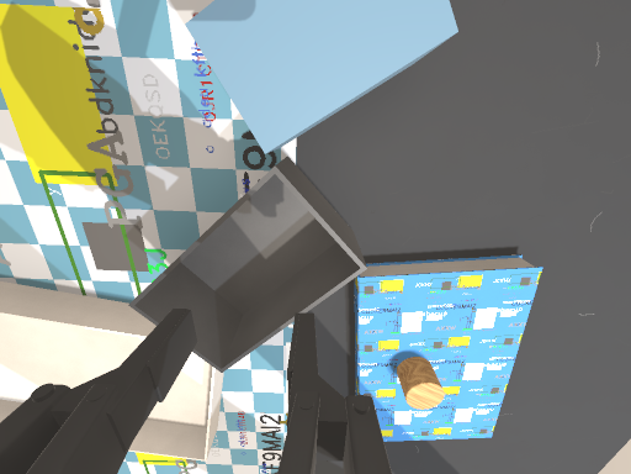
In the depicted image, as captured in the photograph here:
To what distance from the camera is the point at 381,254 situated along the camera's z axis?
0.203m

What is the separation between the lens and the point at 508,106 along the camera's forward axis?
163 mm

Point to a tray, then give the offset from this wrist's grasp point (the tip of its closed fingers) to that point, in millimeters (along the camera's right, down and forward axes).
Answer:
(96, 354), offset (-172, 70, 125)

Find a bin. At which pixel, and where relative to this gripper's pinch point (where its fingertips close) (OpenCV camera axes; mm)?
(256, 267), offset (-15, -16, 90)

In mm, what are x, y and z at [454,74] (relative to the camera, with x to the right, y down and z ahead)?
(85, -100, 157)

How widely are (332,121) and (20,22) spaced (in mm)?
187

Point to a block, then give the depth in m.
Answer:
[312,54], 0.107 m

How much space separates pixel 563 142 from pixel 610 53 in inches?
2.00

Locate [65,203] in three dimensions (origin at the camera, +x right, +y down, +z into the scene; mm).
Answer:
(-181, -25, 186)

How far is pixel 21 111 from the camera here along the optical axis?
0.163 metres

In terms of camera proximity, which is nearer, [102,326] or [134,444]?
[102,326]

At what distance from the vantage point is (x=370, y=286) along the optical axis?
19.0 centimetres

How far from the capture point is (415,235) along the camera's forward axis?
0.645 feet

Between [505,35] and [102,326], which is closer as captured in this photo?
[505,35]

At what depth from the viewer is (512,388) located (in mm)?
259

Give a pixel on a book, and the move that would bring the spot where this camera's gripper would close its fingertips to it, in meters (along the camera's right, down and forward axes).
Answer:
(446, 332), offset (0.137, 0.038, 0.095)

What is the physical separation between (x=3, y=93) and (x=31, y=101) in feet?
0.054

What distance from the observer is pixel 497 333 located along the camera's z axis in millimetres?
206

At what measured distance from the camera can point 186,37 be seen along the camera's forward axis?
0.486ft

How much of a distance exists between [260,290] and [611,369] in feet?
1.137

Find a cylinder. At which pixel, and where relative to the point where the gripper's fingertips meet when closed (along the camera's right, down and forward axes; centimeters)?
(419, 383), offset (11.0, 7.1, 8.2)

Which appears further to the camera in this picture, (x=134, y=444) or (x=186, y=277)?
(x=134, y=444)
